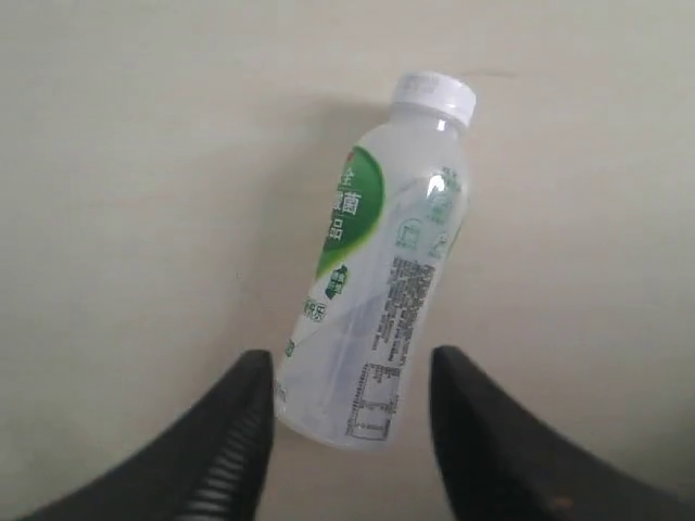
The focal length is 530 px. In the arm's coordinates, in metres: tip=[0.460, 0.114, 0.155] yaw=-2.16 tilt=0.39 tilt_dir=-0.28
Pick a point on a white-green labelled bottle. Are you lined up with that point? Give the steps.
White-green labelled bottle: pixel (380, 270)
Spot straight below the gripper: (377, 319)
Error right in the picture: about 0.001 m
Error up in the picture: about 0.022 m
Picture right, in the arm's axes = (cos(yaw), sin(yaw)) = (cos(-2.16), sin(-2.16)) = (-0.556, -0.831)
Picture up, in the arm's axes = (-sin(yaw), cos(yaw)) = (0.831, -0.556)
Move = error right * picture right + error up * picture up = 0.001 * (-0.556, -0.831) + 0.022 * (0.831, -0.556) = (0.018, -0.013) m
New position = tip + move = (0.460, 0.114) + (0.018, -0.013) = (0.478, 0.101) m
Length of the move = sqrt(0.018^2 + (-0.013)^2) = 0.022 m
Lined up (within 0.02 m)? 0.022 >= 0.02, so no
